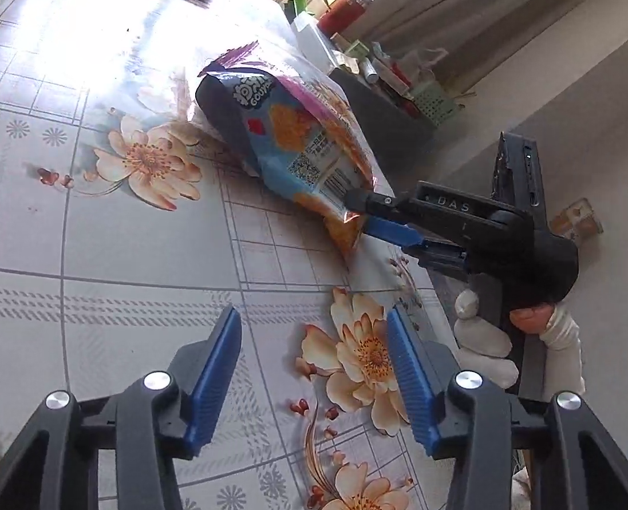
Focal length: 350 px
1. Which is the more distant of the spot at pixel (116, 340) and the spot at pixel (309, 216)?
The more distant is the spot at pixel (309, 216).
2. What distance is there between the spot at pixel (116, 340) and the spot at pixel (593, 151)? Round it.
Best guess: 194 cm.
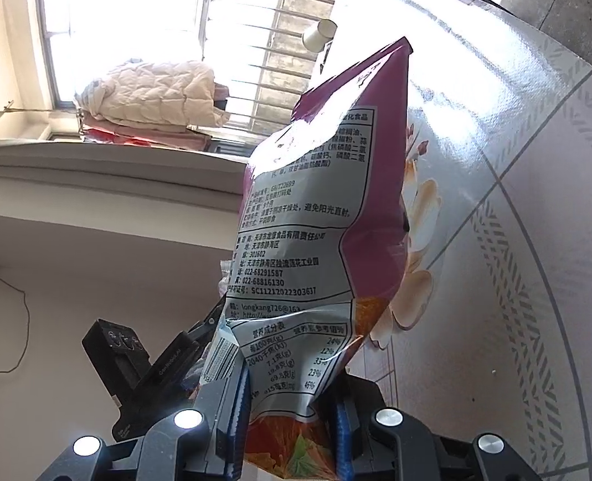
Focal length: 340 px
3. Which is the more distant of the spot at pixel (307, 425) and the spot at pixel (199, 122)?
The more distant is the spot at pixel (199, 122).
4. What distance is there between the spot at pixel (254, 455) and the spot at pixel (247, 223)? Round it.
Best guess: 8 cm.
